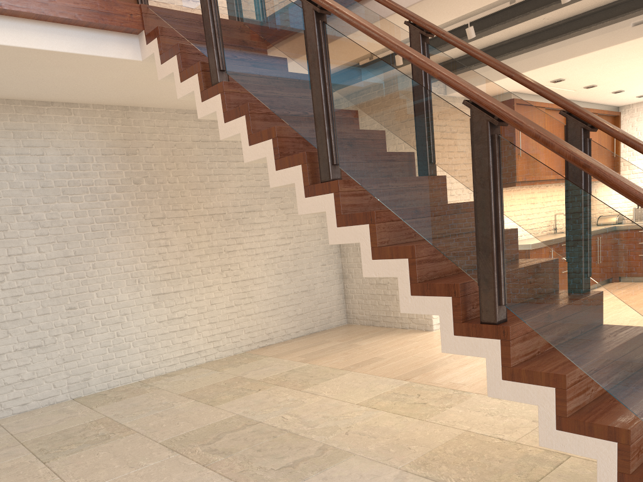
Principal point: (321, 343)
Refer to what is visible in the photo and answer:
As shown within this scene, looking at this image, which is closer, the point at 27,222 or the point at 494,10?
the point at 494,10

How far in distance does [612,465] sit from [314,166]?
7.21 ft

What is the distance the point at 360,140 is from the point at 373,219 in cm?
43

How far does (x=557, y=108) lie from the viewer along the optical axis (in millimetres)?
7584

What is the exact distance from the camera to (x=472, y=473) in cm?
307

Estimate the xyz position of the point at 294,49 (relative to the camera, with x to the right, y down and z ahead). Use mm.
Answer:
(-155, -1672, 3115)

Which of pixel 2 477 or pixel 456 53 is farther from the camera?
pixel 456 53

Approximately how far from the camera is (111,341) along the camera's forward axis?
5.77 meters

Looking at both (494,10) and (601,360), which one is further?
(494,10)

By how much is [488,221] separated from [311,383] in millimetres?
3053

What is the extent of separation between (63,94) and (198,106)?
1.95m

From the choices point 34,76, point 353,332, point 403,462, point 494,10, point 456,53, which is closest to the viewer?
point 403,462

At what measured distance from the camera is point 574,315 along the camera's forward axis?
7.37 ft

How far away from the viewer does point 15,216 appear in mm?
5077

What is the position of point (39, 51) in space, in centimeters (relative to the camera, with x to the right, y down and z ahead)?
(-200, -207, 388)

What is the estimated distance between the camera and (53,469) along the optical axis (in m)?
3.80

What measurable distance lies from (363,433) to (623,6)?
168 inches

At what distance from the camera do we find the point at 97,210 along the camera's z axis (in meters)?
5.55

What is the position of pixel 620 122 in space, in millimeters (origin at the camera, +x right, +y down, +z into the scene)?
(4869, -3605, 8927)

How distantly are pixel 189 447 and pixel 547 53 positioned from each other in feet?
17.4

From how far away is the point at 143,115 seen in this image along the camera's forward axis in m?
5.78

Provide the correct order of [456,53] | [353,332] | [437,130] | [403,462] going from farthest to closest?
[353,332]
[456,53]
[403,462]
[437,130]

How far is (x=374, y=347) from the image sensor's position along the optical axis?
251 inches
